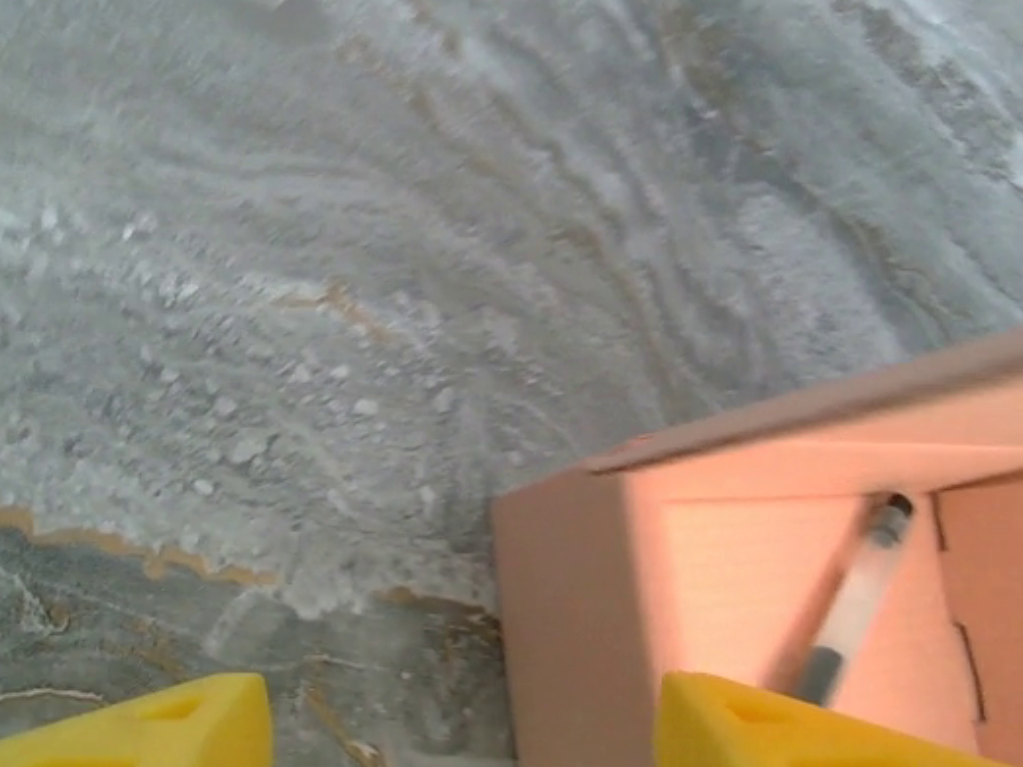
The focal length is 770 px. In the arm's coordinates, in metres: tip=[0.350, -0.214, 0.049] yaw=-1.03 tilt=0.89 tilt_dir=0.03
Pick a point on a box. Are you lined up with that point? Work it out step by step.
Box: at (684, 552)
Spot straight below the gripper: (346, 704)
Gap right in the image: about 0.074 m
Gap up in the image: about 0.029 m
Image right, in the arm's axes = (cos(yaw), sin(yaw)) = (cos(-1.03), sin(-1.03)) = (0.515, -0.857)
Image up, in the arm's axes = (-sin(yaw), cos(yaw)) = (0.857, 0.515)
Move = gap right * image right + gap up * image up = 0.074 * (0.515, -0.857) + 0.029 * (0.857, 0.515) = (0.063, -0.048) m
Target = tip + move = (0.350, -0.214) + (0.063, -0.048) = (0.413, -0.262) m
Length of the move = sqrt(0.063^2 + (-0.048)^2) = 0.079 m
Lined up (within 0.02 m)? 0.079 >= 0.02, so no
